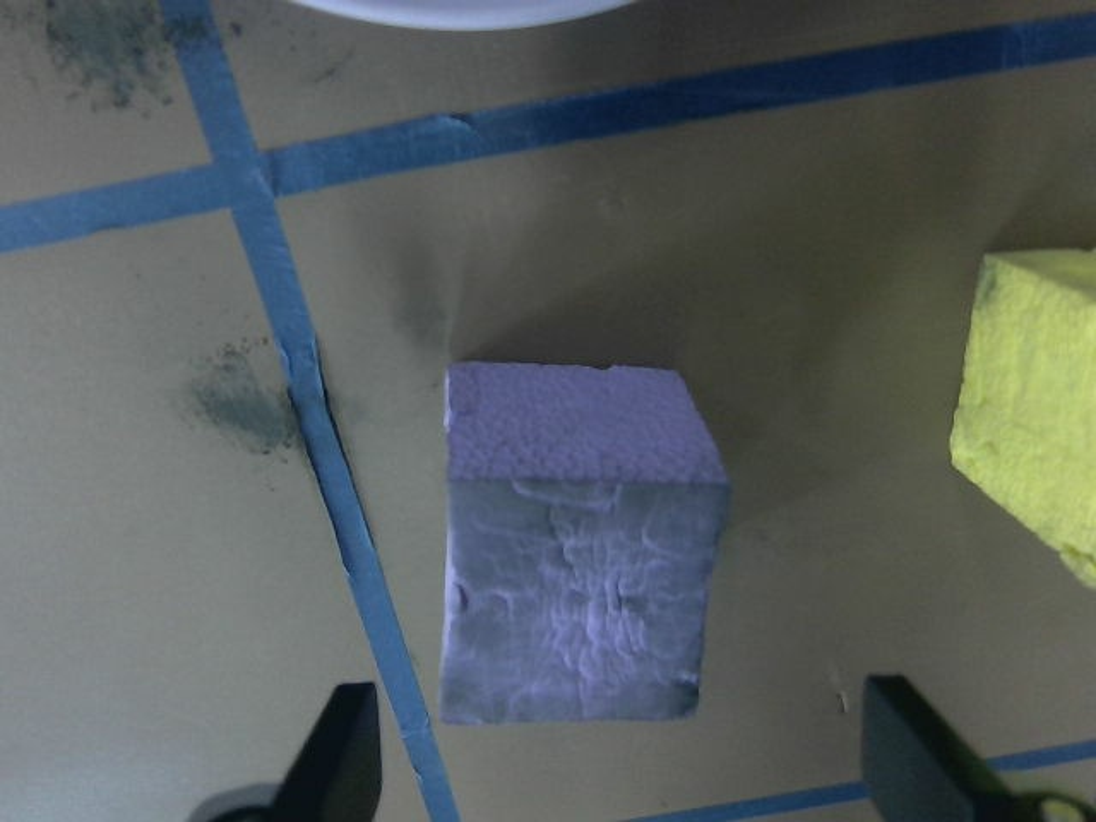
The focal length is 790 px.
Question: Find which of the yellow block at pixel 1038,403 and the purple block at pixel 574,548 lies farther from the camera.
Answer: the yellow block

